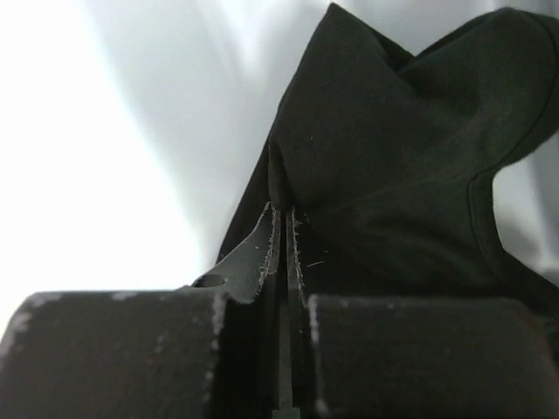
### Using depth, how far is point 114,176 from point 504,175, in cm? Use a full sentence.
The real-world distance between point 114,176 and point 504,175 is approximately 20.0 cm.

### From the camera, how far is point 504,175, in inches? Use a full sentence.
From the viewpoint of this photo, point 504,175 is 6.6 in away.

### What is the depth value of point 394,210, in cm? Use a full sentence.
Point 394,210 is at a depth of 18.1 cm.

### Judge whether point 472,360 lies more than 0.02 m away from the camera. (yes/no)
yes

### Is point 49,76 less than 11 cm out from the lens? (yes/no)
no

